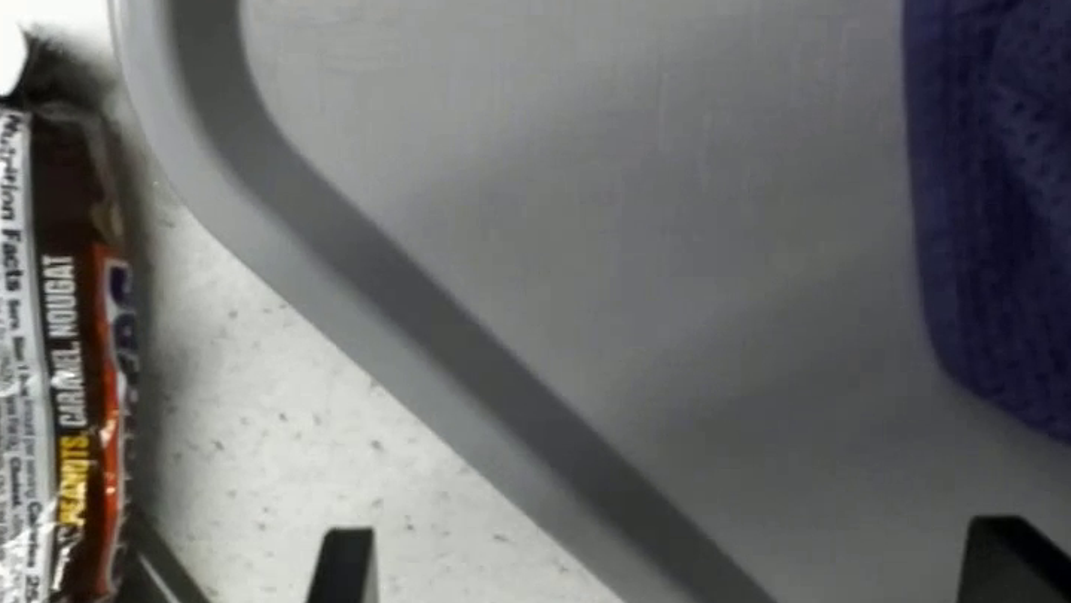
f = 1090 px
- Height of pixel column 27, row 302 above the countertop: 0.028 m
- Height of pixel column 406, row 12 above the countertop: 0.000 m
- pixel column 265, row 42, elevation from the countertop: 0.000 m
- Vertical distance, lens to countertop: 0.228 m
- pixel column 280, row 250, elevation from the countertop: 0.018 m
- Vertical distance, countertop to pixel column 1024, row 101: 0.028 m
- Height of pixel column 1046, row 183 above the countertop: 0.031 m
